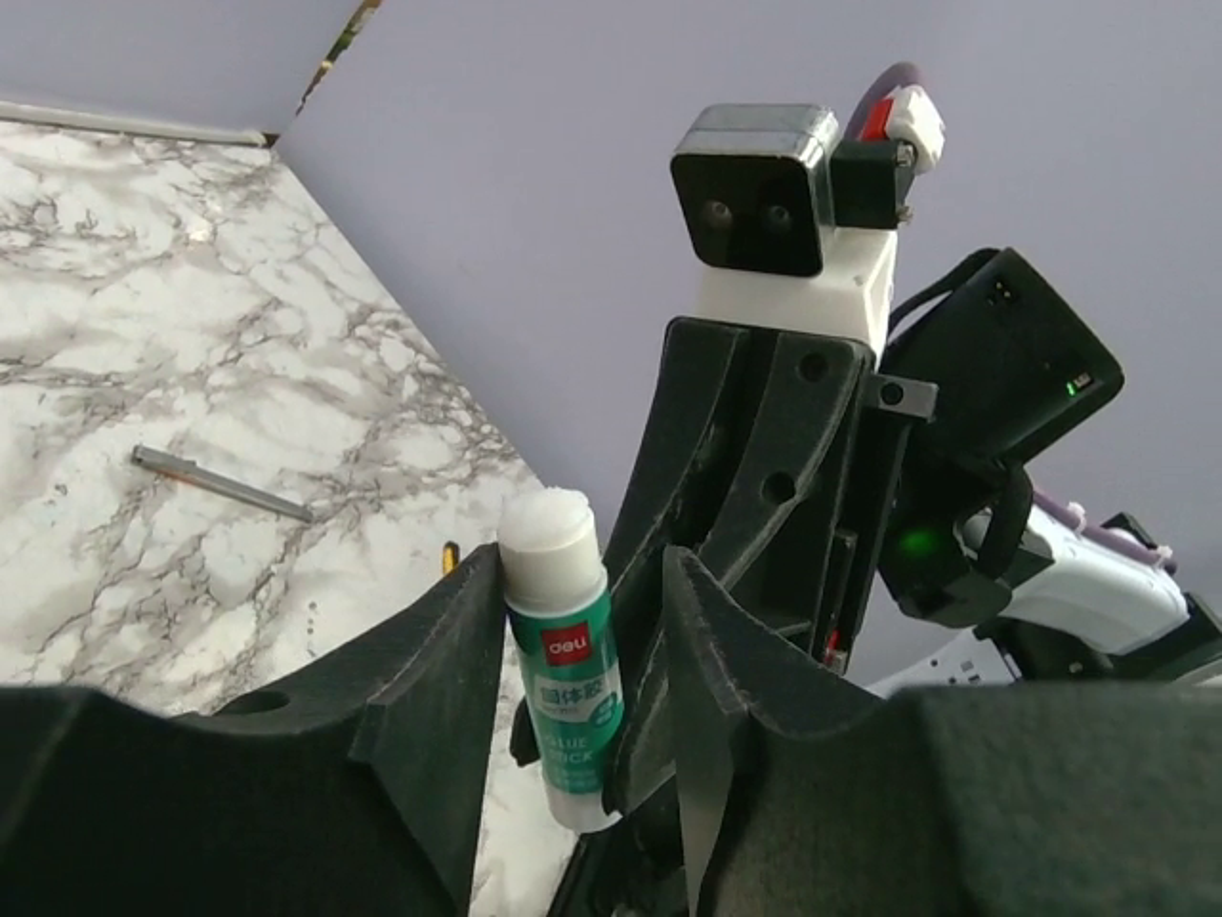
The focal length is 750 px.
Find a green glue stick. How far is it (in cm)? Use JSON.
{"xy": [558, 600], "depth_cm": 13.1}
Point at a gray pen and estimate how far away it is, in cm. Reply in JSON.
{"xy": [163, 463], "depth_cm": 48.7}
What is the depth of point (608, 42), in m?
0.737
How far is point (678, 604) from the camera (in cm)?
11.2
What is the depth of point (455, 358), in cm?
88.5
